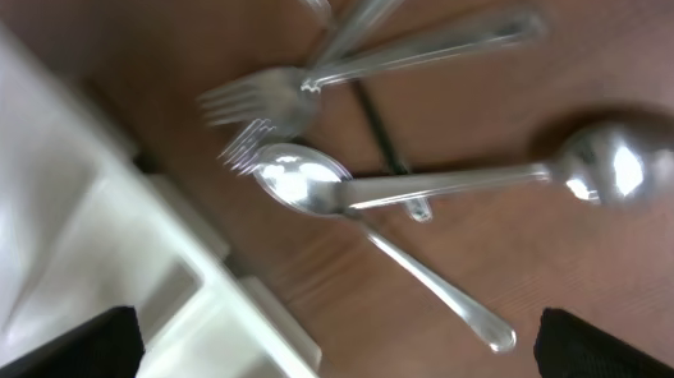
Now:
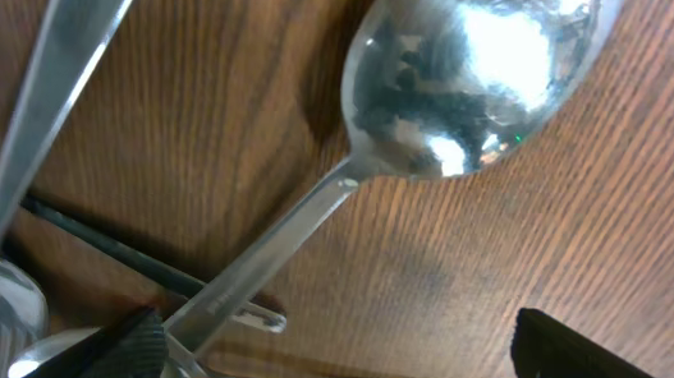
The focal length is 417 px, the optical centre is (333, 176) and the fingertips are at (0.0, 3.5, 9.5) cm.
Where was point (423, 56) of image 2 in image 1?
[602, 153]
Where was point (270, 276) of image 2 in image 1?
[445, 191]
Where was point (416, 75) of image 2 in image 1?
[597, 157]
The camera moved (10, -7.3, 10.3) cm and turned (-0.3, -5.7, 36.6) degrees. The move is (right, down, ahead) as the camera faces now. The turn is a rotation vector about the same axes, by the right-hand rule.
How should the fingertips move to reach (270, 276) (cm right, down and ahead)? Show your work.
In image 1: (445, 191)
Lens distortion: small
Corrected for the turn = (445, 191) rotated by (0.3, 5.7, -36.6) degrees = (474, 104)
Disparity in x = 474 - 270 = 204 px
Pixels from centre = 474 - 333 = 141 px
Depth = (focal length * move right - pixels from centre * move ahead) / disparity = (417 * 10 - 141 * 10.3) / 204 = (4170 - 1452.3) / 204 = 2717.7 / 204 = 13.3 cm
Right of the camera = (x - centre x) * depth / focal length = (270 - 333) * 13.3 / 417 = -2.0 cm
Down from the camera = (y - centre y) * depth / focal length = (276 - 176) * 13.3 / 417 = 3.2 cm
From the fingertips = (right, down, depth) - fingertips = (-2.0, 3.2, 13.3) - (0.0, 3.5, 9.5) = (-2.0, -0.3, 3.8) cm
If I closed now, would that point be between the fingertips? no
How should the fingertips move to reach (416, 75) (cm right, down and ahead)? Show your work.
In image 1: (597, 157)
Lens distortion: small
Corrected for the turn = (597, 157) rotated by (0.3, 5.7, -36.6) degrees = (586, -24)
Disparity in x = 586 - 416 = 170 px
Pixels from centre = 586 - 333 = 253 px
Depth = (focal length * move right - pixels from centre * move ahead) / disparity = (417 * 10 - 253 * 10.3) / 170 = (4170 - 2605.9) / 170 = 1564.1 / 170 = 9.2 cm
Right of the camera = (x - centre x) * depth / focal length = (416 - 333) * 9.2 / 417 = 1.8 cm
Down from the camera = (y - centre y) * depth / focal length = (75 - 176) * 9.2 / 417 = -2.2 cm
From the fingertips = (right, down, depth) - fingertips = (1.8, -2.2, 9.2) - (0.0, 3.5, 9.5) = (1.8, -5.7, -0.3) cm
If I closed now, would that point be between the fingertips? no
